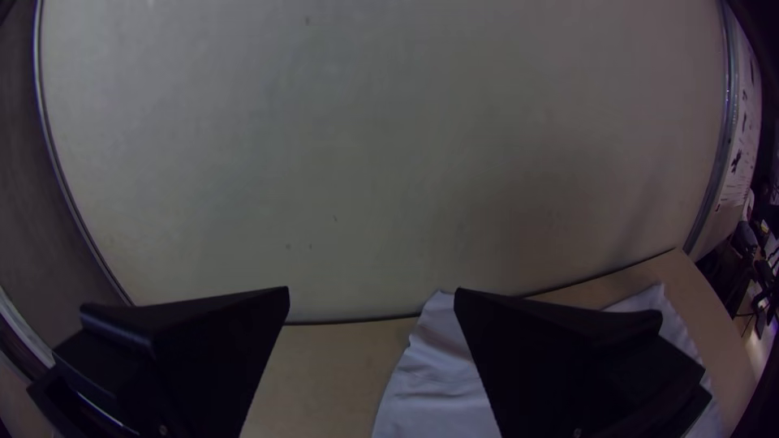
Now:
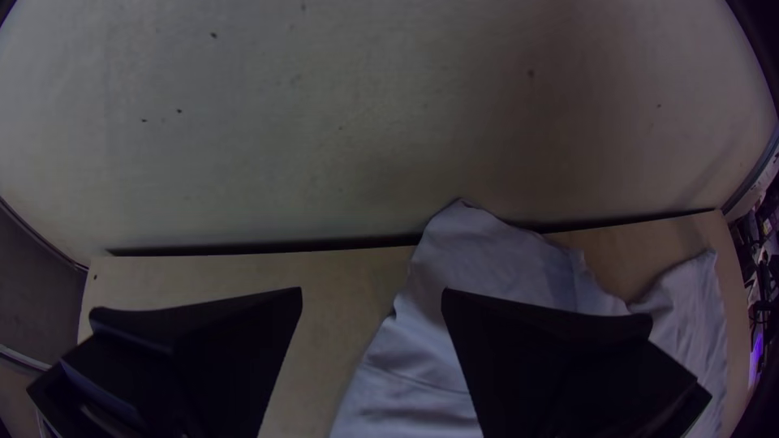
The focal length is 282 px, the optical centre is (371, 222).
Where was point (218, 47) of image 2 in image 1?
[337, 222]
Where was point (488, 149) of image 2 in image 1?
[448, 261]
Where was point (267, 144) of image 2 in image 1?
[349, 264]
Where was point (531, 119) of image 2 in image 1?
[466, 244]
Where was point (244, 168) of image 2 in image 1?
[335, 274]
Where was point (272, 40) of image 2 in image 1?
[359, 222]
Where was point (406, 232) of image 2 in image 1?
[412, 312]
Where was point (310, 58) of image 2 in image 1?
[373, 230]
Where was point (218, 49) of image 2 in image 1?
[336, 223]
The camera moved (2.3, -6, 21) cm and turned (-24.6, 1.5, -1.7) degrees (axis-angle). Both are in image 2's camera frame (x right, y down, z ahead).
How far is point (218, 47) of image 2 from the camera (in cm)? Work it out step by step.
In image 1: (337, 222)
Lens distortion: too large to triangulate
Estimated depth ~ 9.8 cm
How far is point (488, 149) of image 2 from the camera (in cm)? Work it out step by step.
In image 1: (448, 261)
Lens distortion: too large to triangulate
Estimated depth ~ 16.7 cm
